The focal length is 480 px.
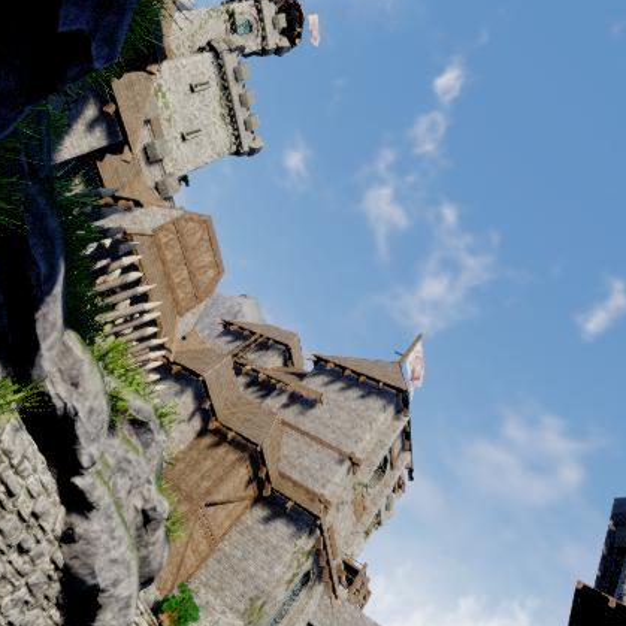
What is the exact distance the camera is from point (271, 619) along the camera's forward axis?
75.8 feet

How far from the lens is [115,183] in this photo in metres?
20.5

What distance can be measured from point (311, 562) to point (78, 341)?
2028 cm

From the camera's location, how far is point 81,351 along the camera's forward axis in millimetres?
8994

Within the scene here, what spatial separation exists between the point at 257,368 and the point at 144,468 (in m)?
20.8

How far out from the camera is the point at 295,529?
2394cm

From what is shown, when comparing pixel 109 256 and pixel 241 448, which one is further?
pixel 241 448

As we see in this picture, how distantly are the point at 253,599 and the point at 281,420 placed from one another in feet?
31.0

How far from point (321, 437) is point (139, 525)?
16358 mm

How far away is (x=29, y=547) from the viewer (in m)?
9.22

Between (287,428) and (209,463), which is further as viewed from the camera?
(287,428)

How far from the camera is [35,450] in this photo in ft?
29.7

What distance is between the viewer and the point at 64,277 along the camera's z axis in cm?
772

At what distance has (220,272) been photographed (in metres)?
23.0

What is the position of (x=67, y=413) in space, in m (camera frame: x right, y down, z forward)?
(-4.60, 1.80, 9.07)

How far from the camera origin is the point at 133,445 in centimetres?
1146

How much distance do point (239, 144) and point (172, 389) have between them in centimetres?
3182

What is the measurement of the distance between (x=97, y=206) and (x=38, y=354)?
14.1 m

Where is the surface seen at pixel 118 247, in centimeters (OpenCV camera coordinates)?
(-465, -161, 1108)

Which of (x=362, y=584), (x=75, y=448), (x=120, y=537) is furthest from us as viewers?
(x=362, y=584)

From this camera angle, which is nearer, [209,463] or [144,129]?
[209,463]

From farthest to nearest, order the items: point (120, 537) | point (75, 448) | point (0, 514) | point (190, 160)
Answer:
point (190, 160) → point (120, 537) → point (75, 448) → point (0, 514)

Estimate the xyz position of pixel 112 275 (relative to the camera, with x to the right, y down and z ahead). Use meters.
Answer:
(-5.48, -1.07, 12.77)
